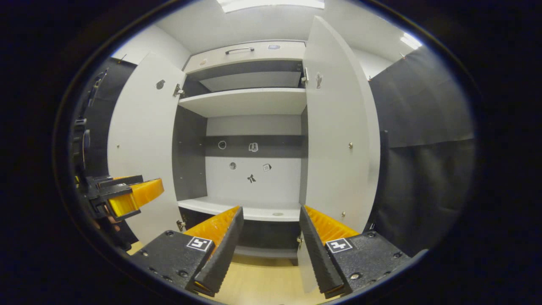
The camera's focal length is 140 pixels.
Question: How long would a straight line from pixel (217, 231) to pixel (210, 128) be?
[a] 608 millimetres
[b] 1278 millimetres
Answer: [a]

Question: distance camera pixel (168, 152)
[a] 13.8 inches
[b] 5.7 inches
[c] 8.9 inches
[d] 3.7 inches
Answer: [a]

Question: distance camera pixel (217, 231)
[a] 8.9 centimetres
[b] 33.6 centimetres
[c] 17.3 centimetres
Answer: [a]

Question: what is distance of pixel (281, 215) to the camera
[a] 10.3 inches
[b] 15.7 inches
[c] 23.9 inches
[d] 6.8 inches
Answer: [b]

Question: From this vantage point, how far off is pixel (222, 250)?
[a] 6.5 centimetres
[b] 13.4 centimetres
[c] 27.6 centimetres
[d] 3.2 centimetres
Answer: [a]

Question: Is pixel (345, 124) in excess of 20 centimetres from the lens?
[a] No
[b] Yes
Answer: [a]

